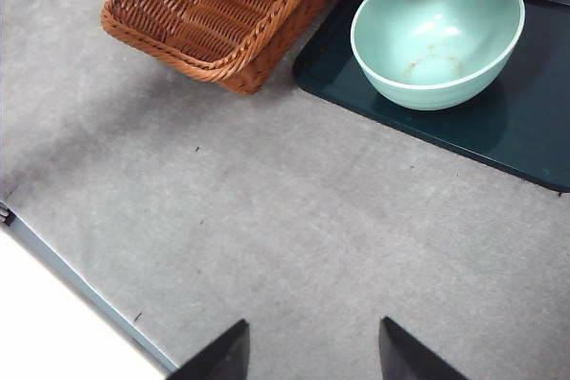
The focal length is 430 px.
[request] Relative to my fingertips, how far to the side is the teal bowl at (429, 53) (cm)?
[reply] 9.9 cm to the right or so.
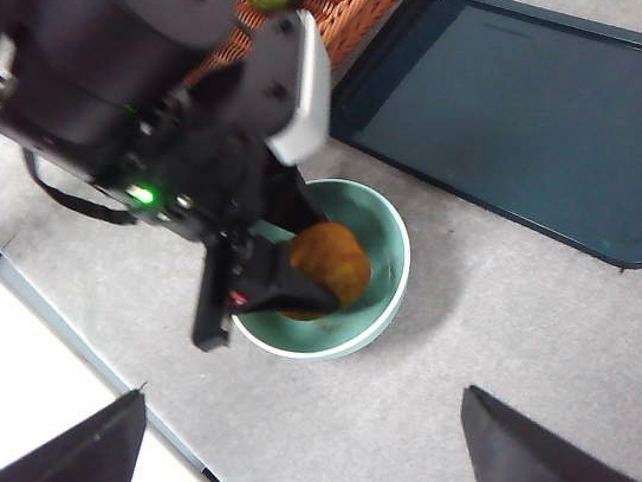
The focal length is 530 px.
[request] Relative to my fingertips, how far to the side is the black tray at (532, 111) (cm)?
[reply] 16.1 cm to the right or so.
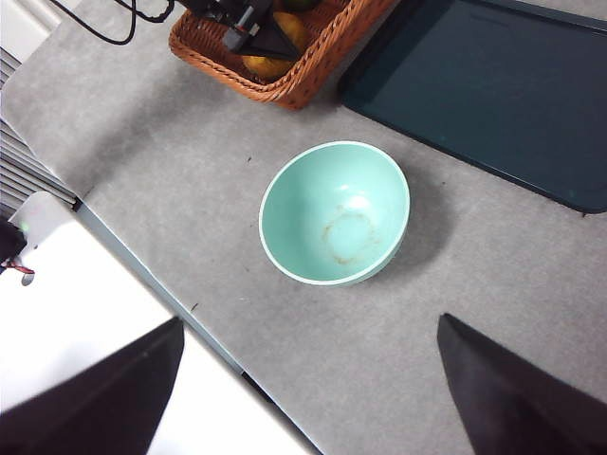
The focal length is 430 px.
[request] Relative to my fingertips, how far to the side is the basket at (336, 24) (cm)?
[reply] 2.3 cm to the right or so.
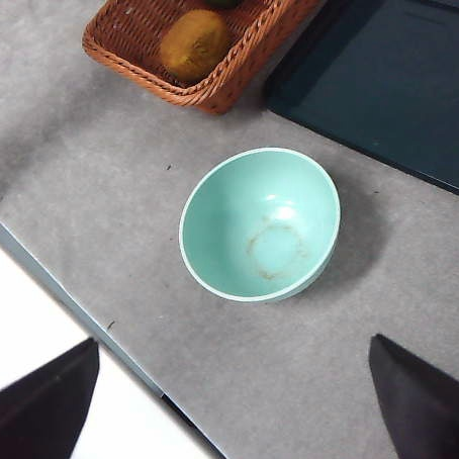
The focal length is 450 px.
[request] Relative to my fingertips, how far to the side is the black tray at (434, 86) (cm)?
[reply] 16.2 cm to the right or so.
